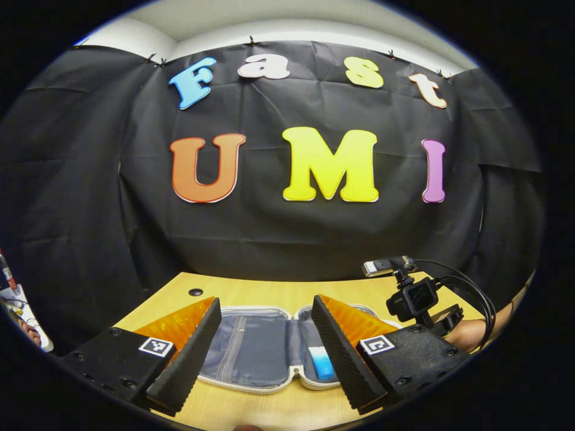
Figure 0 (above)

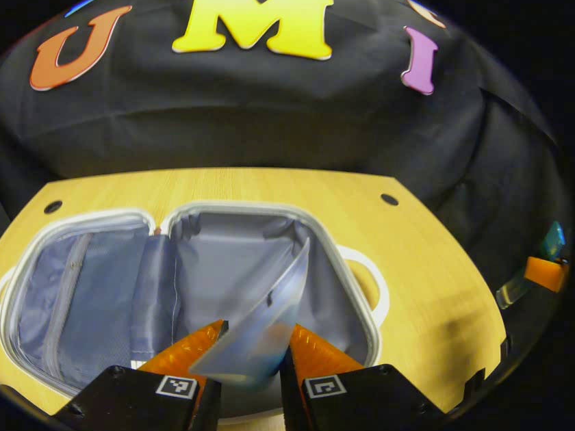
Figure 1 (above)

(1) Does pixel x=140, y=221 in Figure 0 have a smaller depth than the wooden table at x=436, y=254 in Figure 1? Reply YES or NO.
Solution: NO
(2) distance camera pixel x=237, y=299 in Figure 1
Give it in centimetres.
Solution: 22.3 cm
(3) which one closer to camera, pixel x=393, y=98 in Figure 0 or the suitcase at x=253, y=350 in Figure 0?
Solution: The suitcase at x=253, y=350 in Figure 0
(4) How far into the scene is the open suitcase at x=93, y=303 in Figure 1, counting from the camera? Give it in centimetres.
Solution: 14.2 cm
